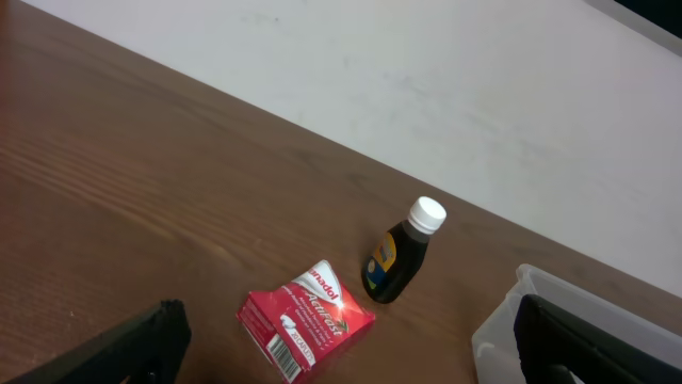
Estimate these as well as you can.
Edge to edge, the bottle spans 42 mm.
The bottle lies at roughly 326 mm from the camera.
